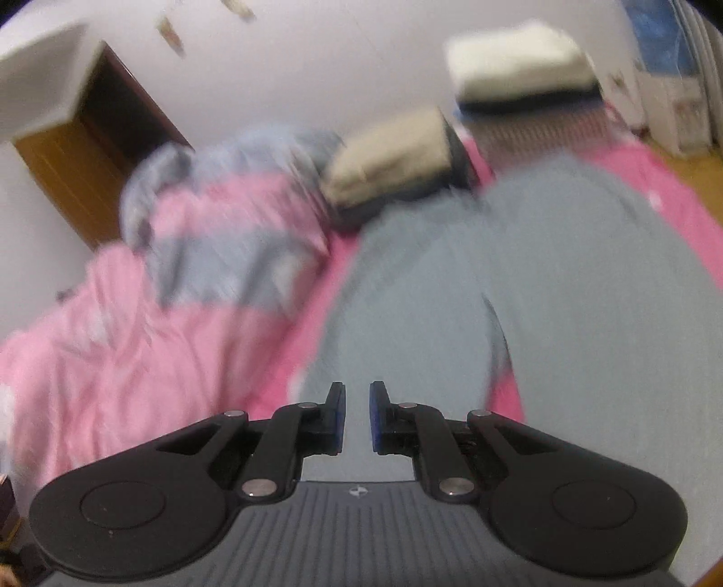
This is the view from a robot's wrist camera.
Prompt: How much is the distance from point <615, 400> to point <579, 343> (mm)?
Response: ~59 millimetres

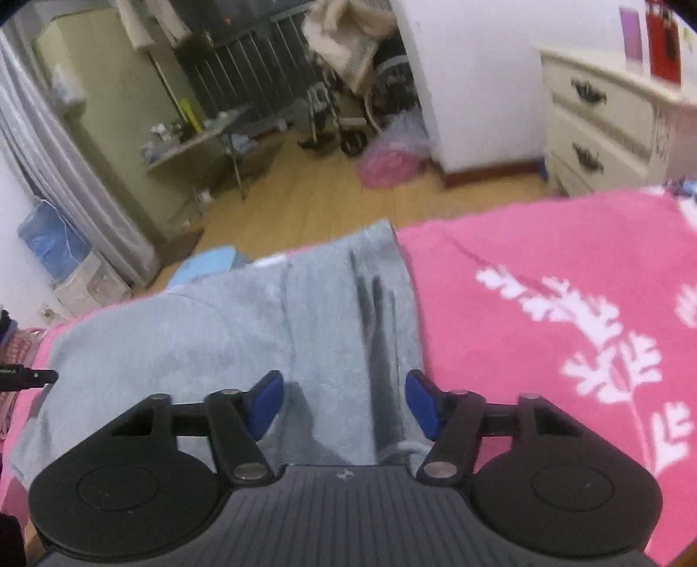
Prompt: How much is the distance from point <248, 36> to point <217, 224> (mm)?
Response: ~1695 millimetres

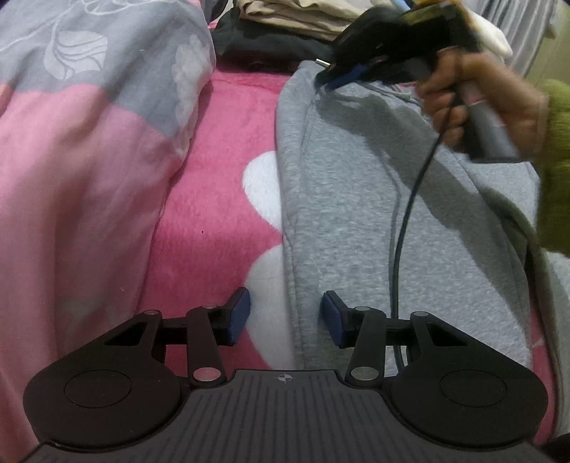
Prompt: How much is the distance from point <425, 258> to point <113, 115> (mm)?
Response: ~218 millimetres

